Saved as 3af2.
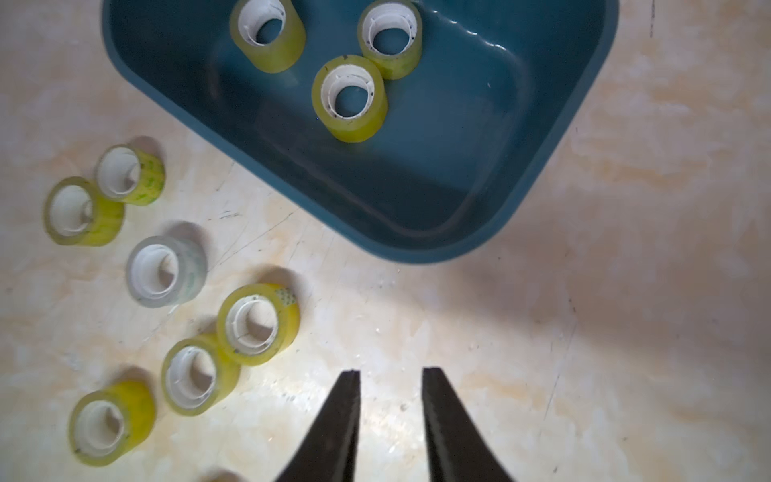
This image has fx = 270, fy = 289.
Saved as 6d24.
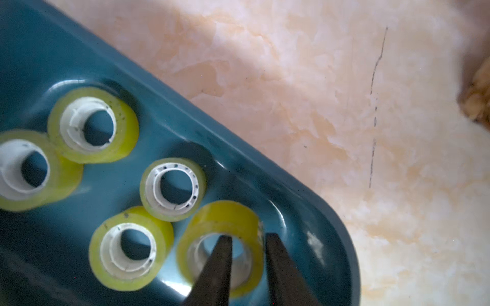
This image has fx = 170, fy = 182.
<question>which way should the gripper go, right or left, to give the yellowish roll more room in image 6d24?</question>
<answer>right</answer>
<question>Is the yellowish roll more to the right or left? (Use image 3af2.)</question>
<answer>left</answer>
